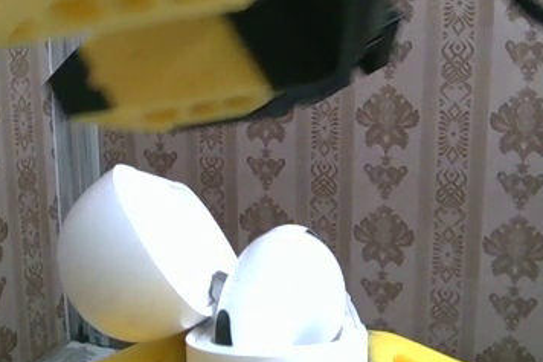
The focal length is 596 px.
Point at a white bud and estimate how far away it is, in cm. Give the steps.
Position in the image: (287, 290)
Opposite edges: (224, 293), (342, 279)
Size in pixels = √((342 - 224)² + (293 - 279)²) = 119 px
True size ≈ 1.4 cm
Depth = focal length · true size / size in pixels = 596 · 1.4 / 119 = 7.0 cm
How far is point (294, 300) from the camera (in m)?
0.067
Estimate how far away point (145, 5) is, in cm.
12.0
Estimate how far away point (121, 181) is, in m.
0.068
